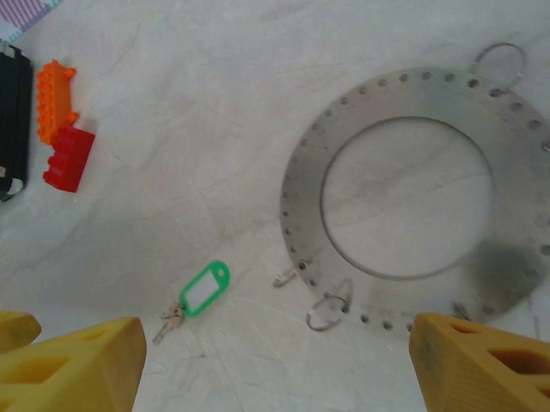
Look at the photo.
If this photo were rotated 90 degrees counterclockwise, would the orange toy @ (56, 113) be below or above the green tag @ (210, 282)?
below
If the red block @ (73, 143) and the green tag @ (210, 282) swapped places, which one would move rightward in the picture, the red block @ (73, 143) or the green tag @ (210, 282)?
the red block
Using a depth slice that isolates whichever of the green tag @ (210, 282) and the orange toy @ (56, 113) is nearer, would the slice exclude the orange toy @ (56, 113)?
yes
